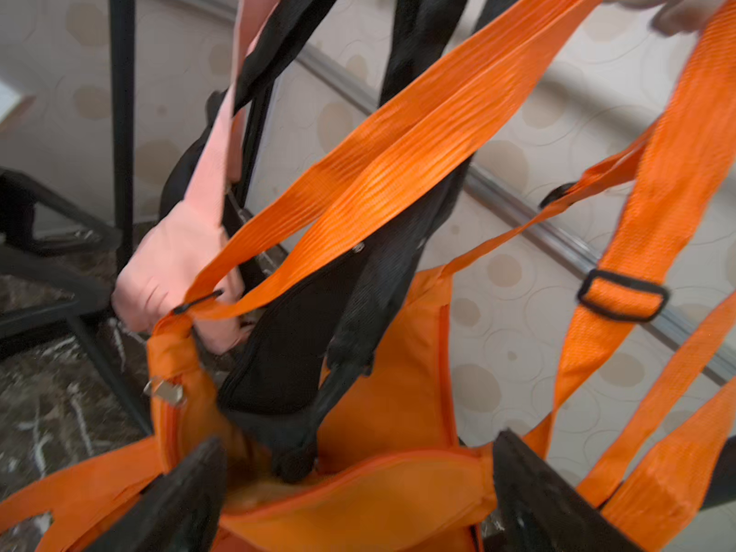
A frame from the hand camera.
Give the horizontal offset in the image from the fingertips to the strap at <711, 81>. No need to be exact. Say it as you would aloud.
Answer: right: thirteen centimetres
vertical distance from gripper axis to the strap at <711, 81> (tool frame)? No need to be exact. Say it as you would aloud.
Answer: up: ten centimetres
